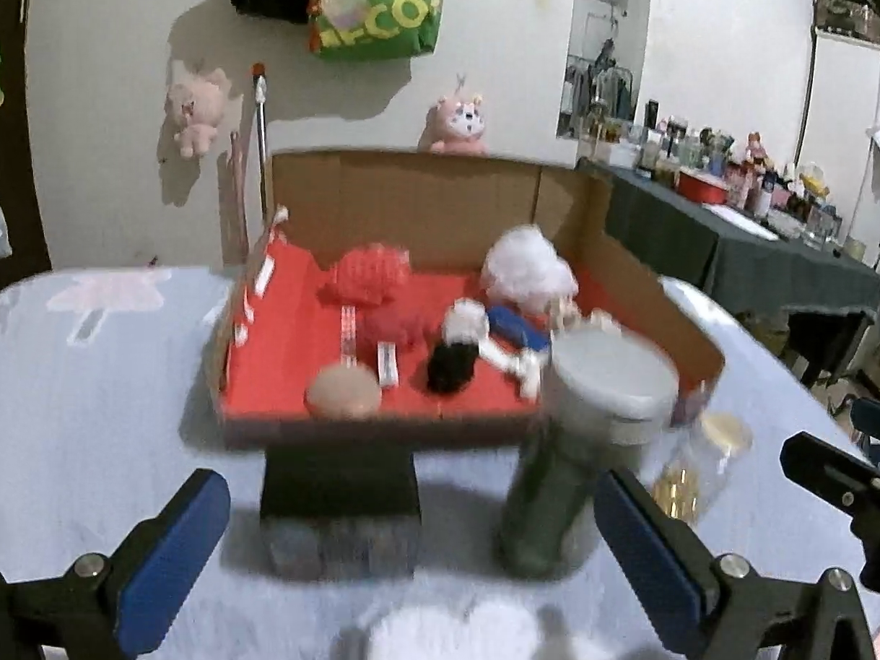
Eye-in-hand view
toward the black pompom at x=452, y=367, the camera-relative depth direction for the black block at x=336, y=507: farther
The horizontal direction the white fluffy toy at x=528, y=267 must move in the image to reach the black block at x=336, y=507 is left.
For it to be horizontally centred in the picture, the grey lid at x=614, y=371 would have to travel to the left.
